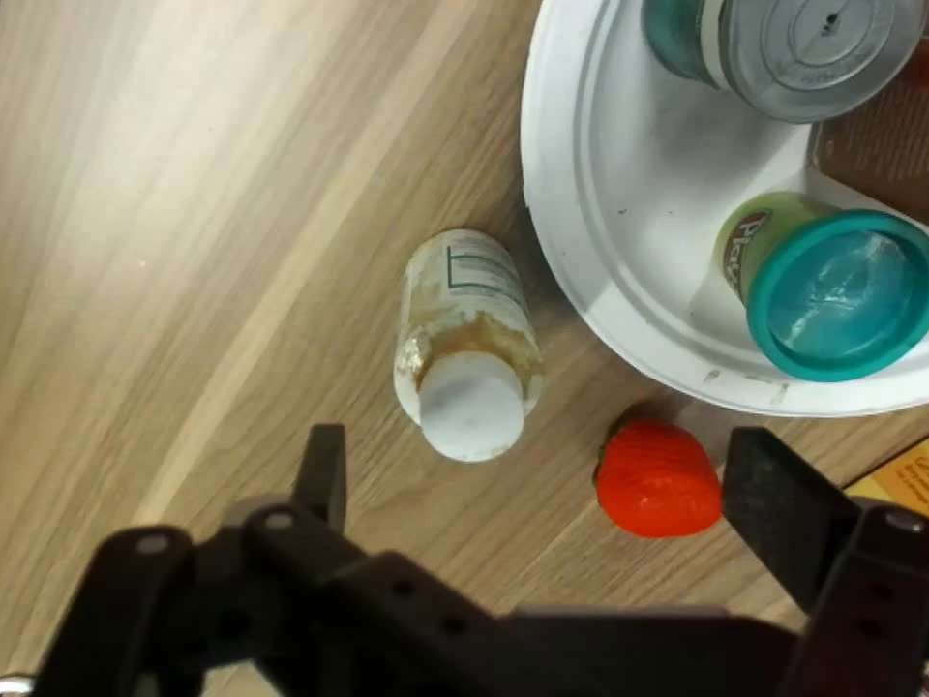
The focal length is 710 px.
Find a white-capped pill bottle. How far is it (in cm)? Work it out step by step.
Location: (471, 330)
Edges: (393, 366), (532, 327)
Size in pixels = sqrt((532 - 393)^2 + (366 - 327)^2) = 144 px
True size ≈ 3.9 cm
Distance = focal length * true size / size in pixels = 710 * 3.9 / 144 = 19.2 cm
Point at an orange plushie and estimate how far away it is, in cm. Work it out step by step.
Location: (657, 479)
Edges: (657, 418), (657, 538)
Size in pixels = 538 - 418 = 120 px
True size ≈ 4.4 cm
Distance = focal length * true size / size in pixels = 710 * 4.4 / 120 = 26.0 cm
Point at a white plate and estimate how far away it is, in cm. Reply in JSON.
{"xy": [623, 253], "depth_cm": 24.4}
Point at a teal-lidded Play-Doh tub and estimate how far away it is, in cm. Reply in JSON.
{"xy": [841, 291], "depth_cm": 20.4}
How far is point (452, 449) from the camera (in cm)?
18.0
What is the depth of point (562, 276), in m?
0.238
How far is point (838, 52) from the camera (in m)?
0.161
